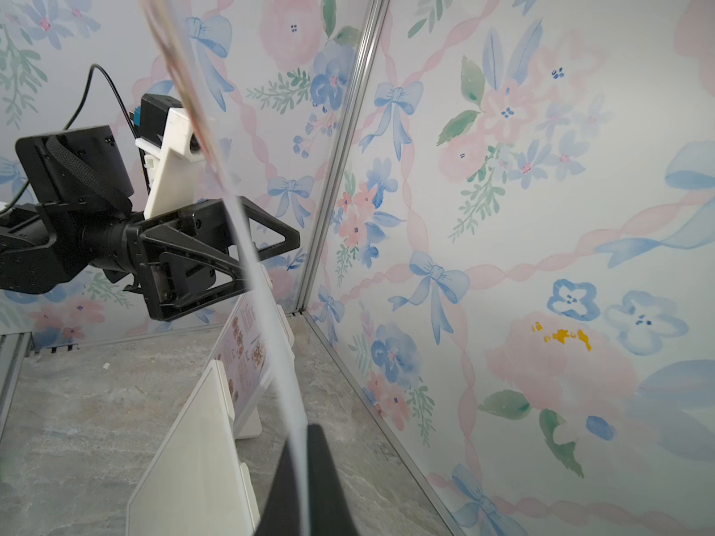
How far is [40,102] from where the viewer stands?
443 mm

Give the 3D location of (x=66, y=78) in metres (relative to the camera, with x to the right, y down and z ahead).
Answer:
(-0.499, -0.305, 0.449)

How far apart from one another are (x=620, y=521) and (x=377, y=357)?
46.7 cm

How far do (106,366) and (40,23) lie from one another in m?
0.607

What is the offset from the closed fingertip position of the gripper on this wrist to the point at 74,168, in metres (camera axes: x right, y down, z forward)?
(-0.213, -0.125, 0.116)

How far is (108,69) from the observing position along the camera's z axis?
47.7cm

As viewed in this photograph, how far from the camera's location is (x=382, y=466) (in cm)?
66.5

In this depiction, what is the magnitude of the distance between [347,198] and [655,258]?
0.612m

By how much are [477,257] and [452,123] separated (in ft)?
0.828

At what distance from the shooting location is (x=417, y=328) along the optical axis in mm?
707

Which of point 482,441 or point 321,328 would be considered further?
point 321,328

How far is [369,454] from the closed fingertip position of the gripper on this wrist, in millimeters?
674

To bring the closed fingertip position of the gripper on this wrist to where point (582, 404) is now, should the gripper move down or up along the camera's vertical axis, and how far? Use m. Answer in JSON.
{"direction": "down", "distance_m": 0.139}

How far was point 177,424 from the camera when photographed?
1.309ft

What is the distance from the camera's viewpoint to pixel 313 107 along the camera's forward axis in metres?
0.755

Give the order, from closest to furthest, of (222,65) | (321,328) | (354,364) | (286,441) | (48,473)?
1. (286,441)
2. (48,473)
3. (222,65)
4. (354,364)
5. (321,328)

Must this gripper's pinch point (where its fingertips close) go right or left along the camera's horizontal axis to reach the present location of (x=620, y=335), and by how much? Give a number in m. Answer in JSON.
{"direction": "right", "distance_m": 0.365}

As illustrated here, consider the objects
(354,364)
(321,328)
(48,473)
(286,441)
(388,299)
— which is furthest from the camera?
(321,328)

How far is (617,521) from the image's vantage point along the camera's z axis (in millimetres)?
471

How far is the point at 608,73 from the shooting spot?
1.510 feet

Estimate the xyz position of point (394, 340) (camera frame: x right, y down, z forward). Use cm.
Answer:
(8.6, 16.7, 75.8)

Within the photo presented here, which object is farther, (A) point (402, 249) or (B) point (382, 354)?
(B) point (382, 354)

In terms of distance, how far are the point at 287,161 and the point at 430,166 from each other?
1.203 ft

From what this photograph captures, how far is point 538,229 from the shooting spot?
20.78 inches

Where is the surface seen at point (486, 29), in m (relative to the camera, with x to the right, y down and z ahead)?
(0.226, -0.396, 0.572)

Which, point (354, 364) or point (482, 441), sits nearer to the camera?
point (482, 441)

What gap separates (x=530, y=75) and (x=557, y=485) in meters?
0.609
